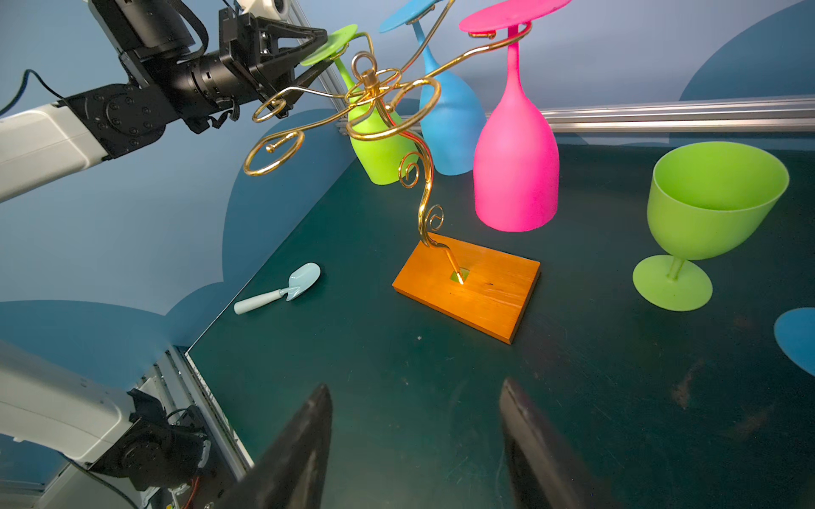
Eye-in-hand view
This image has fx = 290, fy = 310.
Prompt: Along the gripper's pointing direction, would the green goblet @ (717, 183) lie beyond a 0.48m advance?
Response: No

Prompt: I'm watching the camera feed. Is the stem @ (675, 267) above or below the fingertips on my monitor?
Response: In the picture, the stem @ (675, 267) is above the fingertips.

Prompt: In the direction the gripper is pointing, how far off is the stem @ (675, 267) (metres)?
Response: Roughly 0.222m ahead of the tips.

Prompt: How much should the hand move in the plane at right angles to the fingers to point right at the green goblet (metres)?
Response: About 0.305m right and 0.002m up.

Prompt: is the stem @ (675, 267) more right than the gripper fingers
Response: Yes

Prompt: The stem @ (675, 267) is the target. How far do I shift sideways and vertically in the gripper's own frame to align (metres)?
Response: Move 0.319m right and 0.100m down.

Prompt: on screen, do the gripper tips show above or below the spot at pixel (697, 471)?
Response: In the picture, the gripper tips are above the spot at pixel (697, 471).

